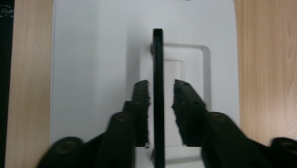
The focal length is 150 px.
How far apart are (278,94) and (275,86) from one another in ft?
0.07

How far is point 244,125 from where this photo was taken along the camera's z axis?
0.32 metres

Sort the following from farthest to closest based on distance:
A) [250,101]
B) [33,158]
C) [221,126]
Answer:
[250,101] > [33,158] > [221,126]

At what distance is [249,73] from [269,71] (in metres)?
0.05

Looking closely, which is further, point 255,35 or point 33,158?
point 255,35

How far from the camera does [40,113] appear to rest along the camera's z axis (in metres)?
0.25

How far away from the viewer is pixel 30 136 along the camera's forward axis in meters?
0.24

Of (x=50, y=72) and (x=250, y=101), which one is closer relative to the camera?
(x=50, y=72)

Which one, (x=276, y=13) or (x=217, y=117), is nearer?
(x=217, y=117)

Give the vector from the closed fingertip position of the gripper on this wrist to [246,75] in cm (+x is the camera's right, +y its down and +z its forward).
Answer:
(20.2, -2.5, 21.3)

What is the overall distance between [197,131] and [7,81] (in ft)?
1.01

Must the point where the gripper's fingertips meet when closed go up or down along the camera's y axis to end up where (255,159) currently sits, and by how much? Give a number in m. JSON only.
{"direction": "down", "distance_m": 0.018}

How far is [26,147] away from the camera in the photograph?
243 mm

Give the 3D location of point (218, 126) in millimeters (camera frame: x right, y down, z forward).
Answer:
(30, 18, 64)

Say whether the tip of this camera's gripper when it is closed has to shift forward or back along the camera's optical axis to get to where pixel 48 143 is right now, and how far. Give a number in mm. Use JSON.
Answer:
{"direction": "forward", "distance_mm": 137}

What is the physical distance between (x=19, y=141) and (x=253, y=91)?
0.45 metres

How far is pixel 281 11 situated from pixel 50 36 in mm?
488

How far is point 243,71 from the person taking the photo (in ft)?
1.06

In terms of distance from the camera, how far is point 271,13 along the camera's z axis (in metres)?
0.34

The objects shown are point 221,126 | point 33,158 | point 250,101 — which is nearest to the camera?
point 221,126

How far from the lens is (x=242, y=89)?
322 millimetres

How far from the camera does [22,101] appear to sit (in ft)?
0.80

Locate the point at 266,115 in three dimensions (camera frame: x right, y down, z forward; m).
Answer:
(0.260, 0.070, 0.332)

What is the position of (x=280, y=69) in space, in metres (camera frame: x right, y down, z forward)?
(0.300, -0.034, 0.343)

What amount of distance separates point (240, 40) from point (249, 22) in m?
0.05

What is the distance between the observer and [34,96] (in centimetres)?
24.8

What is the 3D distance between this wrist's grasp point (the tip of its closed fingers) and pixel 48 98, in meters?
0.22
